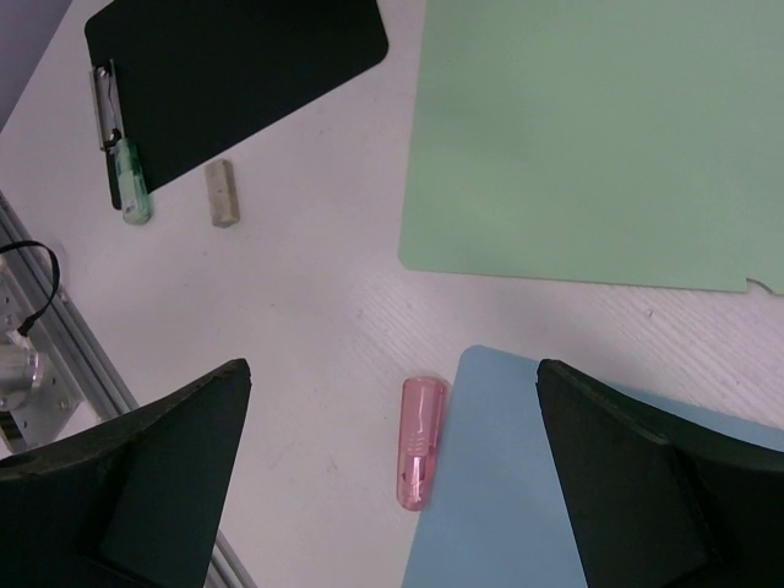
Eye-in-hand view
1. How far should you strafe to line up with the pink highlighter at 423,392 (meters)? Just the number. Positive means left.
-0.018
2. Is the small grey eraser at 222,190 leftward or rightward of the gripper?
left
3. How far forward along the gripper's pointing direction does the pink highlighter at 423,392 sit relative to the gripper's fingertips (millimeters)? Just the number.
76
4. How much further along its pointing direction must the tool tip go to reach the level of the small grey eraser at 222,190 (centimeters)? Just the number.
24.6
